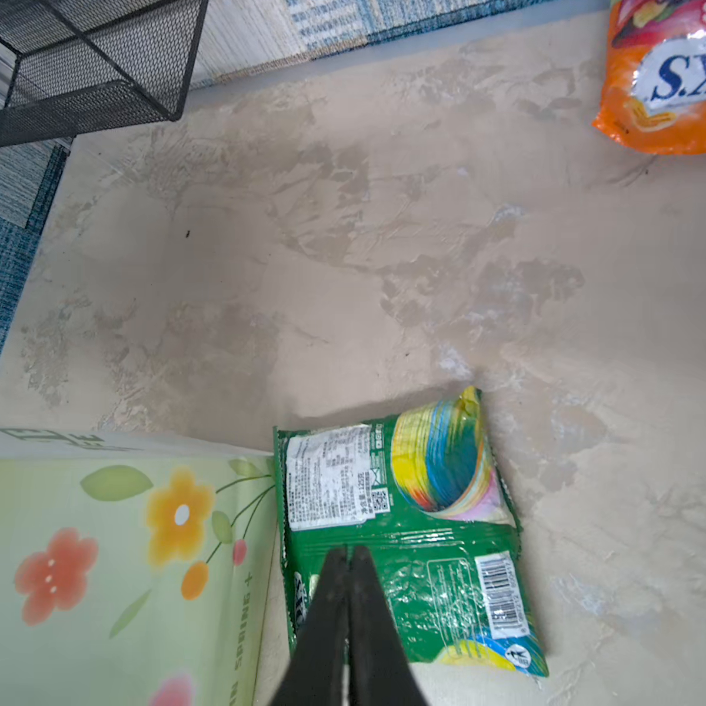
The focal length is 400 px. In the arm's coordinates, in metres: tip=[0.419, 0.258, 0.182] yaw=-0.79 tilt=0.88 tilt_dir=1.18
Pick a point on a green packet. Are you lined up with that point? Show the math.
Green packet: pixel (395, 483)
Spot straight below the gripper: (454, 527)
Error right in the picture ≈ -0.031 m
Error up in the picture ≈ 0.021 m
Picture right, in the arm's axes = (cos(yaw), sin(yaw)) = (cos(-0.79), sin(-0.79)) = (0.704, -0.710)
Picture up, in the arm's axes = (-sin(yaw), cos(yaw)) = (0.710, 0.704)
Move = error right · picture right + error up · picture up = -0.031 · (0.704, -0.710) + 0.021 · (0.710, 0.704) = (-0.007, 0.037) m
Goal = tip + move = (0.419, 0.258) + (-0.007, 0.037) = (0.412, 0.295) m
Distance to move = √((-0.007)² + 0.037²) = 0.038 m
Lined up (within 0.02 m)? 0.038 ≥ 0.02, so no
